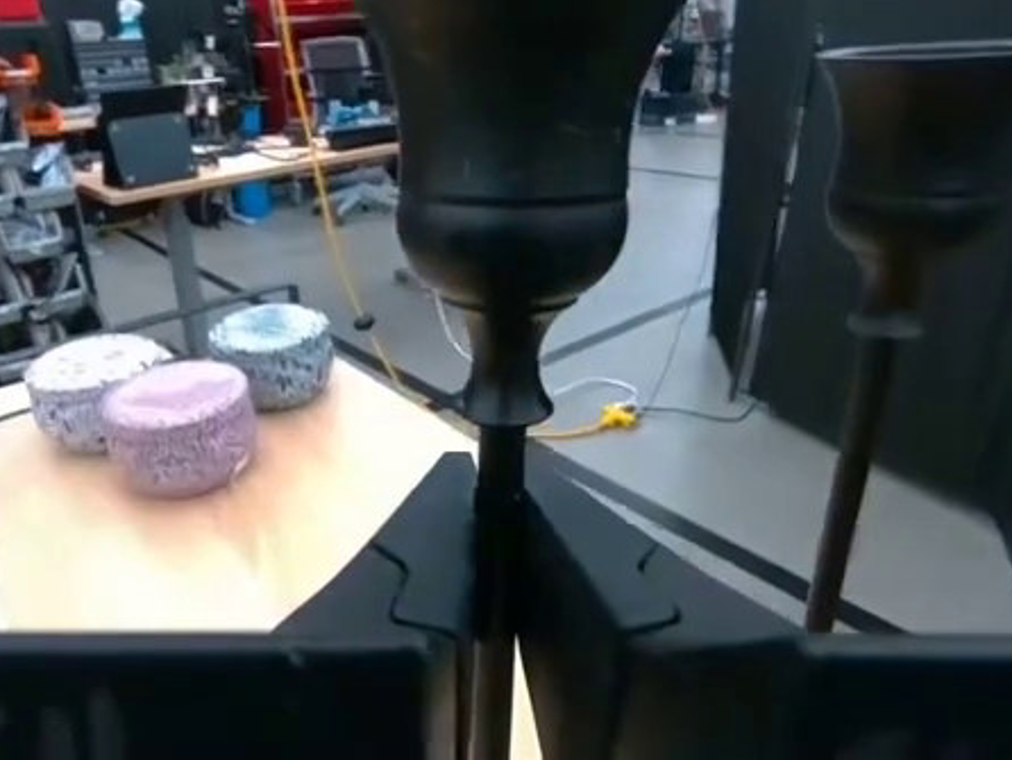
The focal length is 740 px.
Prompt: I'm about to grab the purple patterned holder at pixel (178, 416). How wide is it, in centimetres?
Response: It's about 5.9 cm across.

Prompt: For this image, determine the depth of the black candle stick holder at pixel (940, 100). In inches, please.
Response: The black candle stick holder at pixel (940, 100) sits about 3.9 in away.

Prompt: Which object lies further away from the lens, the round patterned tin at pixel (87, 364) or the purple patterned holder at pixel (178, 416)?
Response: The round patterned tin, it's more distant.

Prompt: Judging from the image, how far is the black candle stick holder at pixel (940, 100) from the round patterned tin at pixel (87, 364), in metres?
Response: I'd say 0.336 m.

